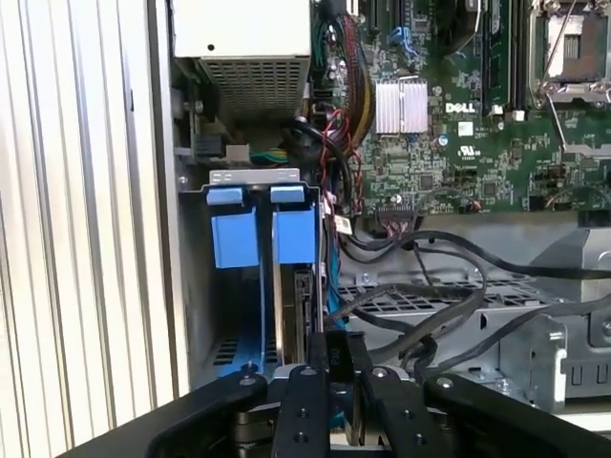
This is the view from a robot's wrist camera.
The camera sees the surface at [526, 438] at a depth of 8.0 centimeters.
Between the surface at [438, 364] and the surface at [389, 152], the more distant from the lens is the surface at [389, 152].
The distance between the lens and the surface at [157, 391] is 34.8 centimeters.
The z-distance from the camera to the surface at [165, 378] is 34.8 centimeters.
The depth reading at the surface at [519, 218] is 35.3 centimeters.
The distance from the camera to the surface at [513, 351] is 24.7 centimeters.
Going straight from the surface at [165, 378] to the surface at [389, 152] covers 28.7 centimeters.
